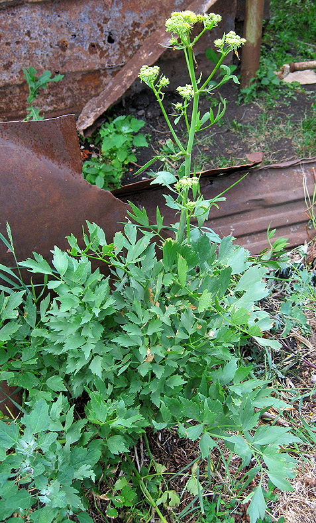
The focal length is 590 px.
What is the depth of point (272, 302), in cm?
166.4
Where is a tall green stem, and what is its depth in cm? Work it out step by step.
Pixel: (189, 142)
Edge pixels: (180, 242), (191, 49)
Size in pixels = √((191 − 180)² + (242 − 49)²) = 193 px
Actual size ≈ 41.2 cm
Depth = focal length × actual size / size in pixels = 590 × 41.2 / 193 = 125.9 cm
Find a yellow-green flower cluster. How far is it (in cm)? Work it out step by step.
Pixel: (188, 22)
Edge pixels: (166, 29), (220, 16)
Size in pixels = √((220 − 166)² + (29 − 16)²) = 56 px
Actual size ≈ 10.6 cm
Depth = focal length × actual size / size in pixels = 590 × 10.6 / 56 = 111.7 cm
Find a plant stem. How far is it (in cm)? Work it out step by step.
Pixel: (168, 120)
Edge pixels: (152, 85), (183, 153)
Size in pixels = √((183 − 152)² + (153 − 85)²) = 75 px
Actual size ≈ 15.6 cm
Depth = focal length × actual size / size in pixels = 590 × 15.6 / 75 = 122.7 cm
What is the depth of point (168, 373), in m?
1.18
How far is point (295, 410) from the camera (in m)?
1.49
